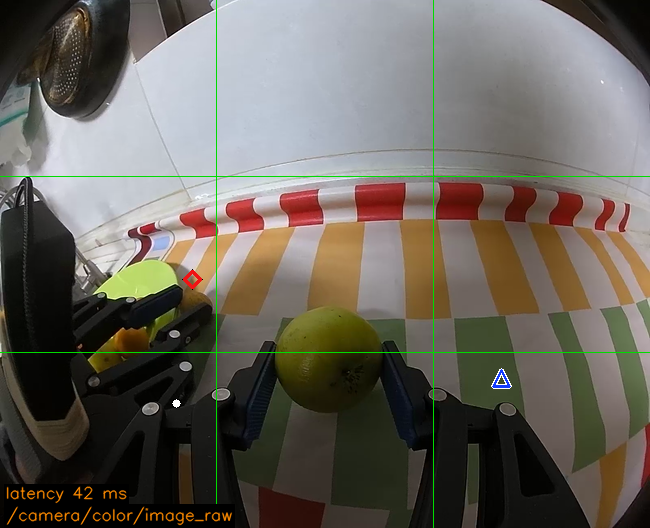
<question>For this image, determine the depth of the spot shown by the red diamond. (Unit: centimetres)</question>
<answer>23.2 cm</answer>
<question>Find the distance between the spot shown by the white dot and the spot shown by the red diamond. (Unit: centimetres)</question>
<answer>16.2 cm</answer>
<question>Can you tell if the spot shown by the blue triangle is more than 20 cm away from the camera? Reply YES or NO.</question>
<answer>NO</answer>
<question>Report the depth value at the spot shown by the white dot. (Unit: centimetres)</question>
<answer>9.5 cm</answer>
